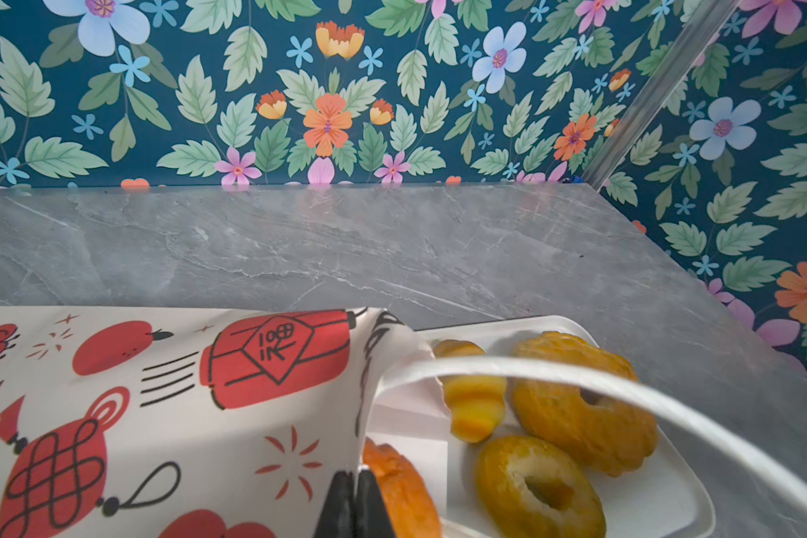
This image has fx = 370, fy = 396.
Prompt: For the glossy orange-brown bun seen at x=606, y=432, what's the left/right correction for the gripper? Spell it out.
Response: Right: twenty-two centimetres

Prompt: How much reach is still needed along the approach axis to get level with the glossy orange-brown bun seen at x=606, y=432? Spell it out.
Response: Seventeen centimetres

